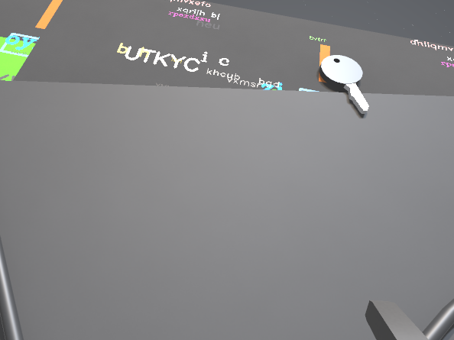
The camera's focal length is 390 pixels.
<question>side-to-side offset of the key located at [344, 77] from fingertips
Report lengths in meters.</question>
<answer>right: 0.095 m</answer>
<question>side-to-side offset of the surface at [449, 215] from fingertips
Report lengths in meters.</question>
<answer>right: 0.133 m</answer>
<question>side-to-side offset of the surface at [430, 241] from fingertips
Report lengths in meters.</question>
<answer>right: 0.118 m</answer>
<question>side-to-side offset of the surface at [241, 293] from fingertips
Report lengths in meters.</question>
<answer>right: 0.025 m</answer>
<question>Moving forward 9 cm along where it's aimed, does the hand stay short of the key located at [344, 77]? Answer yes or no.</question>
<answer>yes</answer>
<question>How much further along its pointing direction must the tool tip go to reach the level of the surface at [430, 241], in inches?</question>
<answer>3.1 in</answer>
